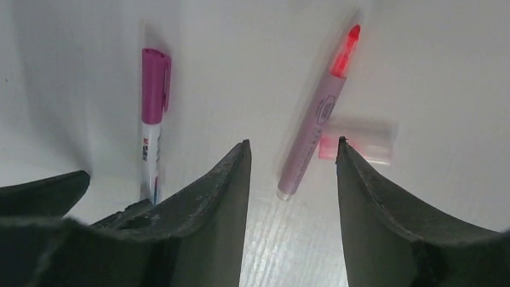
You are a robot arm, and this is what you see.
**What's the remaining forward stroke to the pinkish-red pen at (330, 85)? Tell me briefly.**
Around 46 mm to go.

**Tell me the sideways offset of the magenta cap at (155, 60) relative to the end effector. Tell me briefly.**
Approximately 72 mm to the left.

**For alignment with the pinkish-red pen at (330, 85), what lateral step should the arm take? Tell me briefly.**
19 mm to the right.

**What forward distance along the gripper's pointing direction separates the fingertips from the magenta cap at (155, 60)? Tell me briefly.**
I'd say 57 mm.

